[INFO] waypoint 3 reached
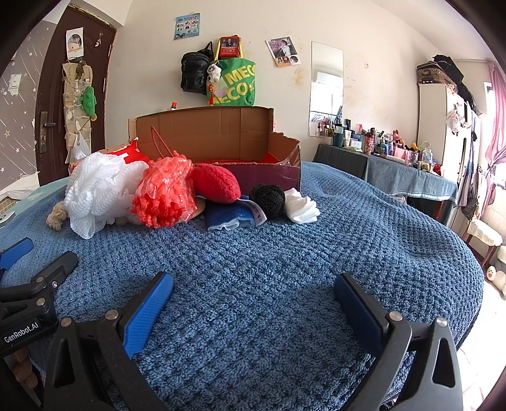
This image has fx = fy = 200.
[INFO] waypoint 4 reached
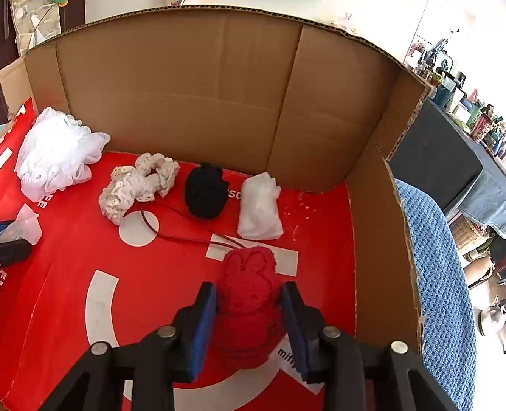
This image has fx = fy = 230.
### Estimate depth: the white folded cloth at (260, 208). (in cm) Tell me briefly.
Maybe 16.7 cm.

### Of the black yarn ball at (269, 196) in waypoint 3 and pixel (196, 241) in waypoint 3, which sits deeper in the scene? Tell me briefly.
Probably the black yarn ball at (269, 196) in waypoint 3.

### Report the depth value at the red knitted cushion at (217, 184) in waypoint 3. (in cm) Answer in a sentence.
It's 15.9 cm away.

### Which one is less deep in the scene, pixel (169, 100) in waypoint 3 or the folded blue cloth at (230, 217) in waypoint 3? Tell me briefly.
the folded blue cloth at (230, 217) in waypoint 3

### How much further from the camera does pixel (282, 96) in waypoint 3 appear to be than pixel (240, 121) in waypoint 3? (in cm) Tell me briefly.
Roughly 82.8 cm farther from the camera.

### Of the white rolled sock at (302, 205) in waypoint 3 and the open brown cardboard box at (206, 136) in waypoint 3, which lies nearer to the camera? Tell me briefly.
The white rolled sock.

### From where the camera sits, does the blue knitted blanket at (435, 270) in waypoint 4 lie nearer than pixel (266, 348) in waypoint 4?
No.

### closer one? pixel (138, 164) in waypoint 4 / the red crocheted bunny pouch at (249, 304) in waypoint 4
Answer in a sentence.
The red crocheted bunny pouch at (249, 304) in waypoint 4 is nearer.

